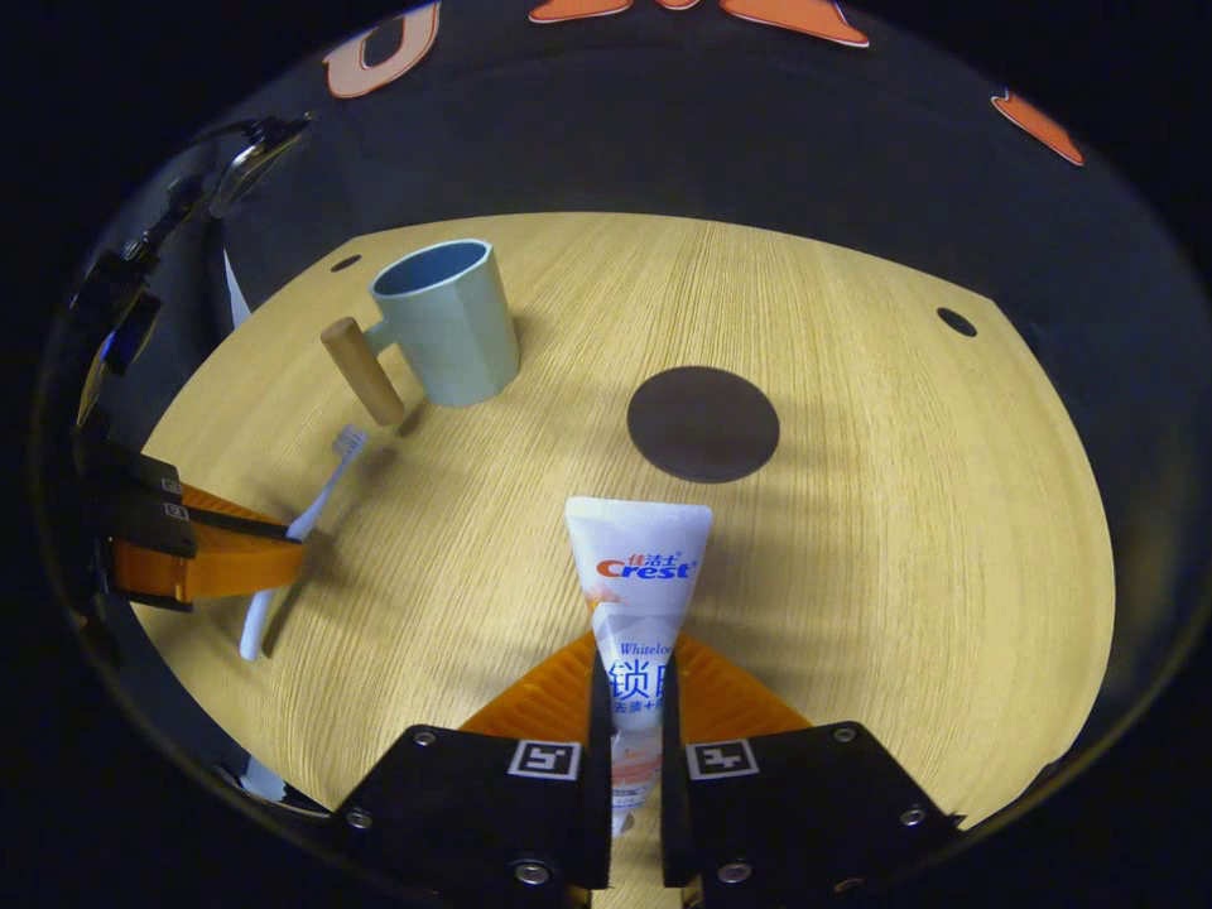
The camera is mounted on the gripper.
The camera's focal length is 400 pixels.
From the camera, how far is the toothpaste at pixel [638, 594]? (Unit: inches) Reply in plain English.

The distance between the lens and the toothpaste at pixel [638, 594] is 4.6 in.

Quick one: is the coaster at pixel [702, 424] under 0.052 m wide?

No

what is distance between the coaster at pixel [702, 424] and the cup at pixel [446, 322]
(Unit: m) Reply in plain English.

Measured in 3D, the distance from the coaster at pixel [702, 424] to the cup at pixel [446, 322] is 0.150 m.

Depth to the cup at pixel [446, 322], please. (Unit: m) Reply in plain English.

From the viewpoint of this photo, the cup at pixel [446, 322] is 0.180 m away.

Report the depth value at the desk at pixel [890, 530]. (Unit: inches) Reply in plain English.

In camera coordinates, the desk at pixel [890, 530] has a depth of 7.0 in.

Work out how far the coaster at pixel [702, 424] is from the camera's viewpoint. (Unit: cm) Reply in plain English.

The coaster at pixel [702, 424] lies at roughly 21.6 cm from the camera.

